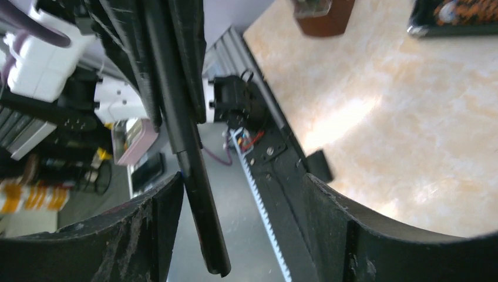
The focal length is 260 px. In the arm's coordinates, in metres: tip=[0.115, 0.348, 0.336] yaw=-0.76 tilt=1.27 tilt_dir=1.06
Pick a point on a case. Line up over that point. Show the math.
Case: pixel (422, 26)
Spot straight below the gripper: (242, 177)
Gap right in the image ≈ 0.116 m
Gap up in the image ≈ 0.252 m
Image right, in the arm's axes = (cos(yaw), sin(yaw)) = (cos(-0.76), sin(-0.76)) = (0.725, -0.689)
Image up, in the arm's axes = (-sin(yaw), cos(yaw)) = (0.689, 0.725)
Move = gap right × image right + gap up × image up = 0.116 × (0.725, -0.689) + 0.252 × (0.689, 0.725) = (0.258, 0.103) m
New position = tip + move = (0.115, 0.348) + (0.258, 0.103) = (0.373, 0.451) m
Distance to move = √(0.258² + 0.103²) = 0.278 m
Lined up to begin with (within 0.02 m)? 0.278 ≥ 0.02, so no
